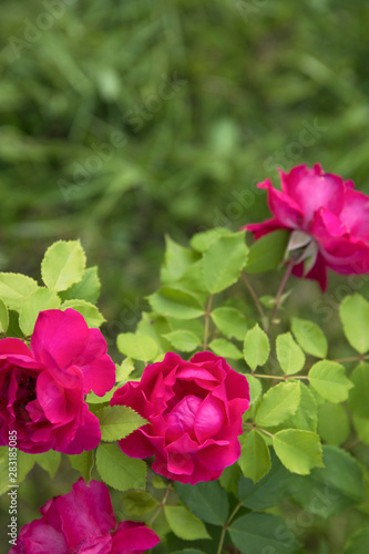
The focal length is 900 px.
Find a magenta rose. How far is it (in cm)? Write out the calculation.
Position in the image: (187, 416)
Endpoints: (175, 480), (201, 352)
Size in the image = √((201 − 175)² + (480 − 352)²) = 131 px
Physical size ≈ 6.2 cm
Depth = focal length × physical size ÷ size in the image = 900 × 6.2 ÷ 131 = 42.6 cm
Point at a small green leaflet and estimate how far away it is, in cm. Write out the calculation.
Position in the image: (224, 262)
Endpoints: (209, 291), (239, 232)
Size in the image = √((239 − 209)² + (291 − 232)²) = 66 px
Physical size ≈ 3.8 cm
Depth = focal length × physical size ÷ size in the image = 900 × 3.8 ÷ 66 = 51.8 cm
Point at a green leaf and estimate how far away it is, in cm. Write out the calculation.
Position in the image: (330, 484)
Endpoints: (303, 505), (358, 464)
Size in the image = √((358 − 303)² + (505 − 464)²) = 69 px
Physical size ≈ 4.1 cm
Depth = focal length × physical size ÷ size in the image = 900 × 4.1 ÷ 69 = 53.5 cm
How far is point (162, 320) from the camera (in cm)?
52.9
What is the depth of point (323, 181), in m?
0.51
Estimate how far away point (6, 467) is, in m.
0.45
